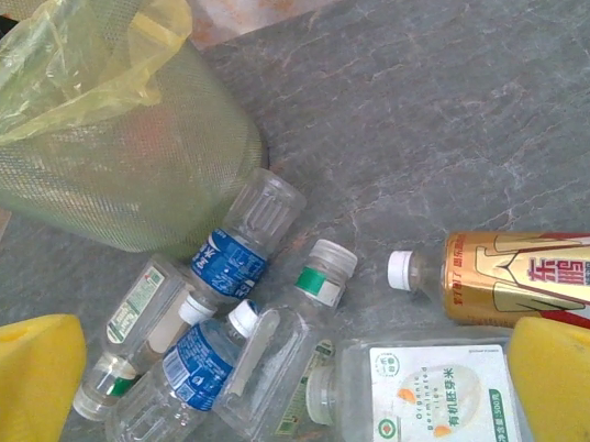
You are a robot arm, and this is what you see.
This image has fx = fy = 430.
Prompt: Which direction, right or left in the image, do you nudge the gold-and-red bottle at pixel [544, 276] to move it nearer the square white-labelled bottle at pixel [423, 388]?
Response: left

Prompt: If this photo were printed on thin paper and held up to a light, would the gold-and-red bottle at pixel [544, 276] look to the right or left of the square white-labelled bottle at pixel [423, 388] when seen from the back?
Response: left

